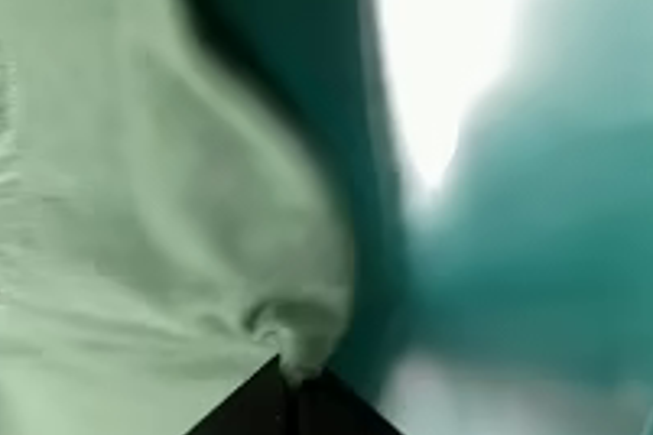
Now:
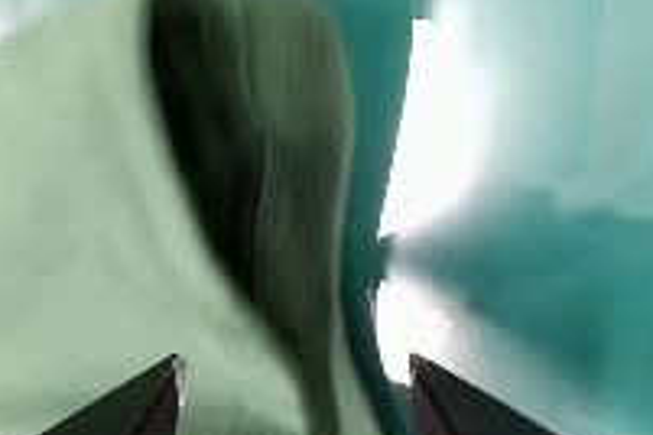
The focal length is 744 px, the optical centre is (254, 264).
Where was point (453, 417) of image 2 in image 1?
on the gripper
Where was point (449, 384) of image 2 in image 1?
on the gripper
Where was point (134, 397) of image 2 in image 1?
on the gripper
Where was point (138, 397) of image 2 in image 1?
on the gripper
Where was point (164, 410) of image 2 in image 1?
on the gripper
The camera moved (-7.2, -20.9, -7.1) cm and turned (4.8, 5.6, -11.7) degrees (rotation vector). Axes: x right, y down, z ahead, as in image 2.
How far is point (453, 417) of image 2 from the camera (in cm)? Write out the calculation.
Match in image 1: it moves with the camera, so can't triangulate
Depth by eye ≈ 14.4 cm
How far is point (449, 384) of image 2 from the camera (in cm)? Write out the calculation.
Match in image 1: it moves with the camera, so can't triangulate
Depth by eye ≈ 15.3 cm
